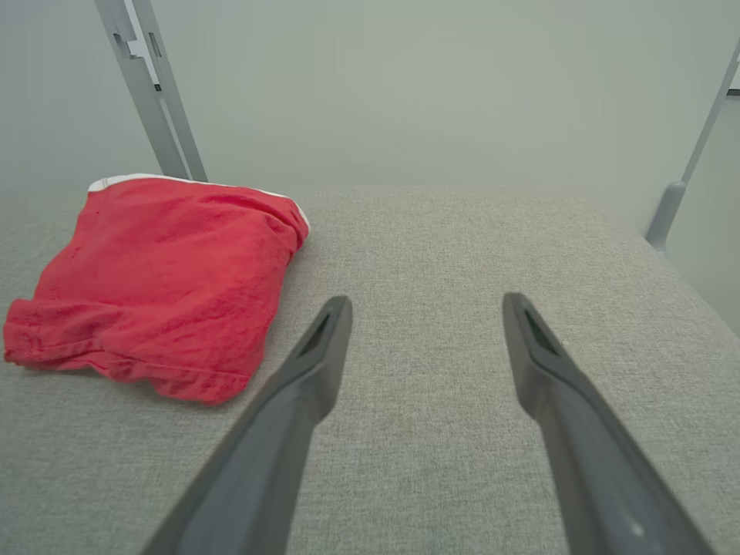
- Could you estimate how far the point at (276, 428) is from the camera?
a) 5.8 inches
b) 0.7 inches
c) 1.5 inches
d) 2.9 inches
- d
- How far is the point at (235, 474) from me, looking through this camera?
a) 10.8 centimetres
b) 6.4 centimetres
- b
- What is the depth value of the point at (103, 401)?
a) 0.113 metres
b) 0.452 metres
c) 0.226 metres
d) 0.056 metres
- c
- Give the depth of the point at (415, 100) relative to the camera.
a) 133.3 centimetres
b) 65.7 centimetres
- b
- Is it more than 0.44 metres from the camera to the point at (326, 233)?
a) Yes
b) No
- b
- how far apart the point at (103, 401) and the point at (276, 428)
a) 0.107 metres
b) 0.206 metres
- b
